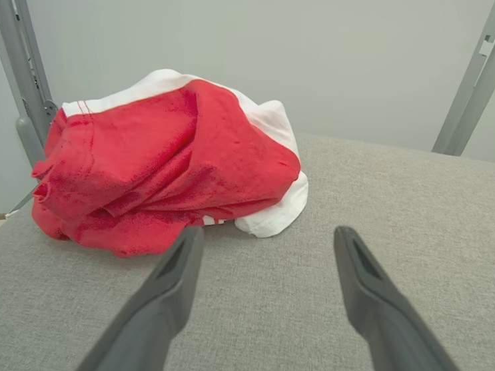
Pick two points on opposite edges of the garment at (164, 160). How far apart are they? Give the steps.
Physical size ~ 18.4 cm
Edge pixels: (39, 179), (294, 141)
Size in pixels = sqrt((294 - 39)**2 + (179 - 141)**2) = 258 px
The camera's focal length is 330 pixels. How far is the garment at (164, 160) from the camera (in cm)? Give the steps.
Depth = focal length * physical size / size in pixels = 330 * 18.4 / 258 = 23.5 cm
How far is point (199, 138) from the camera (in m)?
0.225
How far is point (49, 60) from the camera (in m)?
0.765
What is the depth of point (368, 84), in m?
0.715
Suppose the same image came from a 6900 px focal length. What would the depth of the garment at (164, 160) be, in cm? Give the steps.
Depth = focal length * physical size / size in pixels = 6900 * 18.4 / 258 = 492.1 cm
